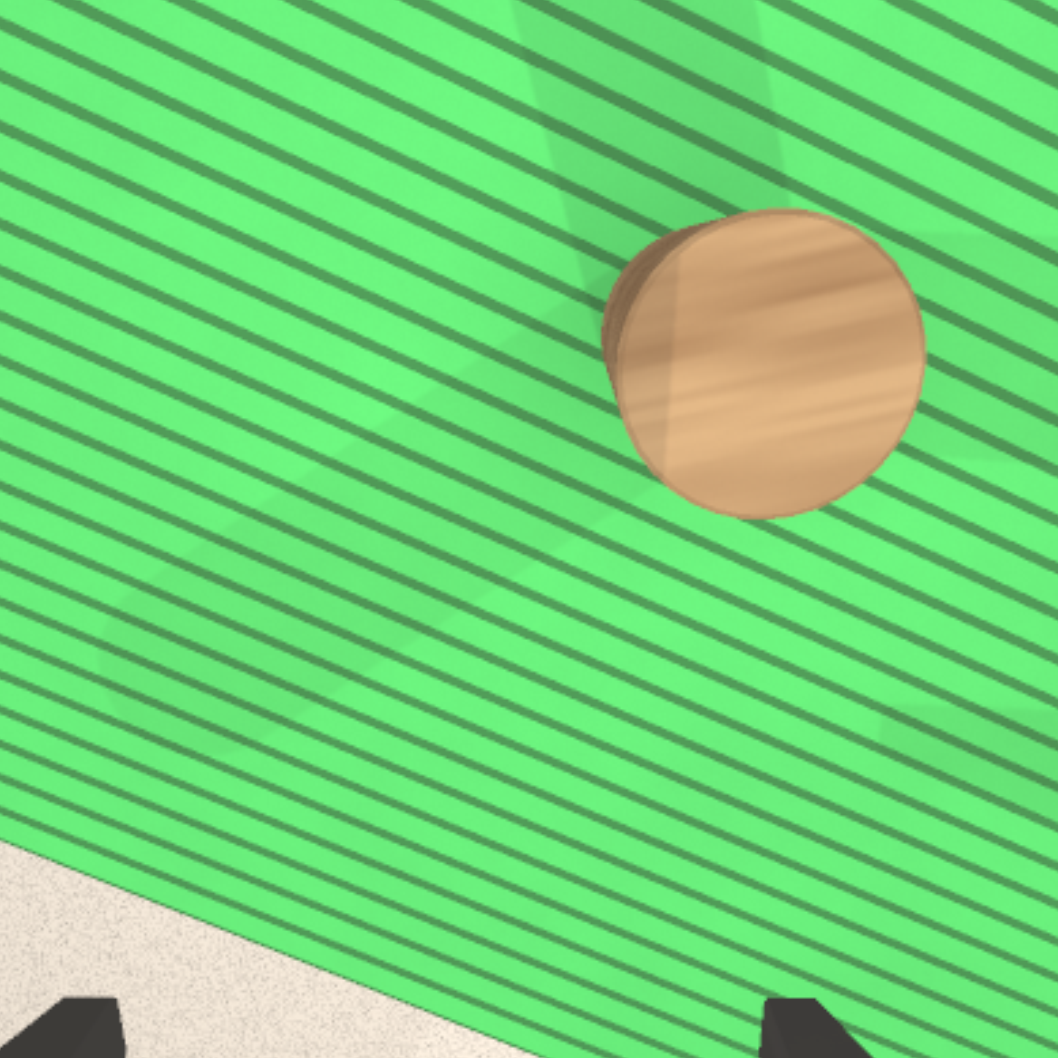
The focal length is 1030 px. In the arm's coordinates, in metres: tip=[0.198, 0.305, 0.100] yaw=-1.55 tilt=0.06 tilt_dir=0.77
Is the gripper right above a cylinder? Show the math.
Cylinder: pixel (765, 360)
Going straight down, the gripper lands at: (502, 651)
Error right in the image ~ 0.039 m
Error up in the image ~ 0.067 m
Image right, in the arm's axes = (cos(yaw), sin(yaw)) = (cos(-1.55), sin(-1.55)) = (0.021, -1.000)
Image up, in the arm's axes = (-sin(yaw), cos(yaw)) = (1.000, 0.021)
Move = error right * image right + error up * image up = 0.039 * (0.021, -1.000) + 0.067 * (1.000, 0.021) = (0.068, -0.038) m
Goal = tip + move = (0.198, 0.305) + (0.068, -0.038) = (0.266, 0.267) m
Length of the move = sqrt(0.068**2 + (-0.038)**2) = 0.078 m
Lined up (within 0.02 m)? 0.078 >= 0.02, so no
